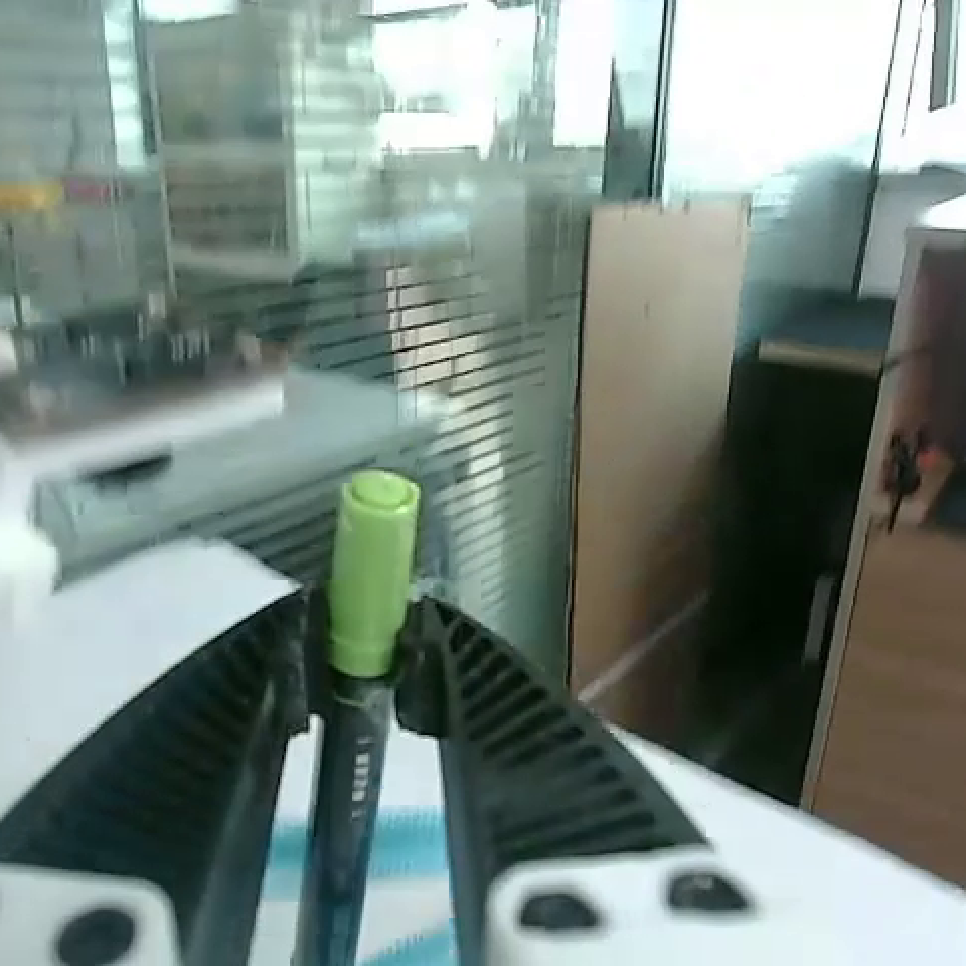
Looking at the picture, what's the actual width of the green cap at (377, 502)? Write numbers in words.

One centimetre.

Need the green cap at (377, 502)'s length. Write numbers in words.

Three centimetres.

What's the distance from my viewpoint to the green cap at (377, 502)? Write numbers in words.

Thirteen centimetres.

